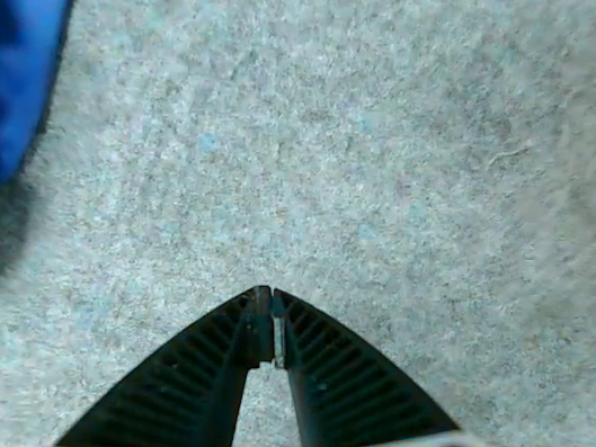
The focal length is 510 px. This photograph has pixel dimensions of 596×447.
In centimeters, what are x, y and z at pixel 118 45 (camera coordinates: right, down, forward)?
(-6.7, -6.7, 19.2)

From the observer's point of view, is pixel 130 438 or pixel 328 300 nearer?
pixel 130 438

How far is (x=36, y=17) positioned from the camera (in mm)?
182

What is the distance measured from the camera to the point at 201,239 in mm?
224

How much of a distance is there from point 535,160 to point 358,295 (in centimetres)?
9.4

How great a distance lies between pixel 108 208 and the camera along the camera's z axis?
8.57 inches

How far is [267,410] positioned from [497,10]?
20.6 cm

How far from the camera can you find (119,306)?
23.6cm

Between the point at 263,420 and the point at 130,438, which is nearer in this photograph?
the point at 130,438

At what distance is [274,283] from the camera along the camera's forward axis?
0.23 metres

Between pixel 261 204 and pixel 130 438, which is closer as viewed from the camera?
pixel 130 438

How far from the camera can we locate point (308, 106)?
202 millimetres

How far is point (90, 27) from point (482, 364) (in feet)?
0.74

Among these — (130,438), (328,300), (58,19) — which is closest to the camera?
(130,438)

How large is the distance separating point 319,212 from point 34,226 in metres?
0.12

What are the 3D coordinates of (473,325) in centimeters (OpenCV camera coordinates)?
(8.2, 4.8, 24.3)

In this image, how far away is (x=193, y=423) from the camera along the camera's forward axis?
86 mm

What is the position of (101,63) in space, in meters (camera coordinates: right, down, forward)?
(-0.075, -0.061, 0.195)

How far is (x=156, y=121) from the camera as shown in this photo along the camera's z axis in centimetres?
20.4

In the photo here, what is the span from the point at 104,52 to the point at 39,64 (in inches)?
0.94

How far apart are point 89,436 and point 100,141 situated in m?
0.15

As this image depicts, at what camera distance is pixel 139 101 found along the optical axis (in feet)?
0.66

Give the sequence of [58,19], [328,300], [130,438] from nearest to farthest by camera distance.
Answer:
1. [130,438]
2. [58,19]
3. [328,300]
